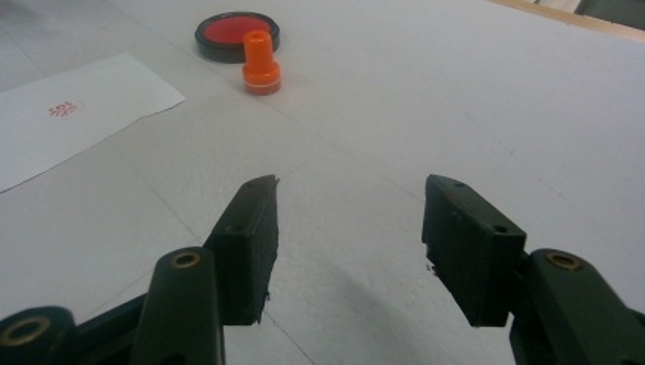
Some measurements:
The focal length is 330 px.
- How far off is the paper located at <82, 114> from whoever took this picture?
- Approx. 21.5 cm.
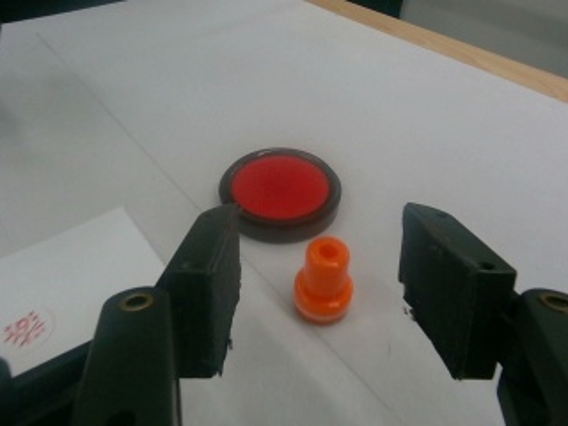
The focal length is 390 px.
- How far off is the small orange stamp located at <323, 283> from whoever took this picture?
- Approx. 15.8 cm.
